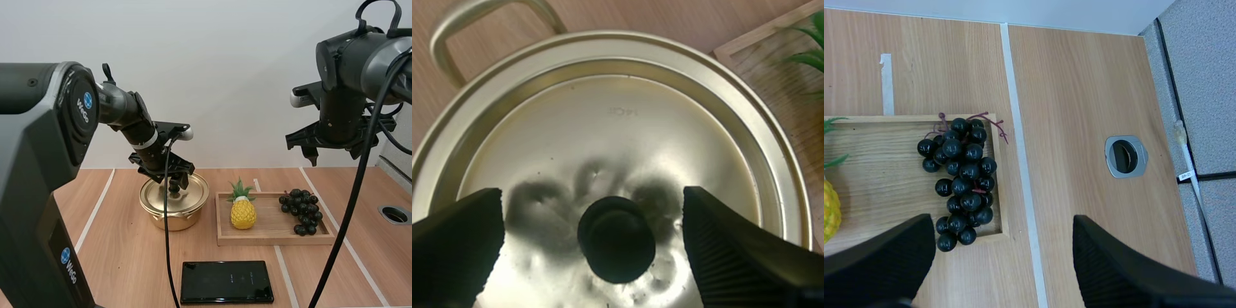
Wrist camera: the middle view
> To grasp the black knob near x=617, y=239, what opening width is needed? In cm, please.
2.4 cm
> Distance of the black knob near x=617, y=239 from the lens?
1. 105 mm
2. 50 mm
1.
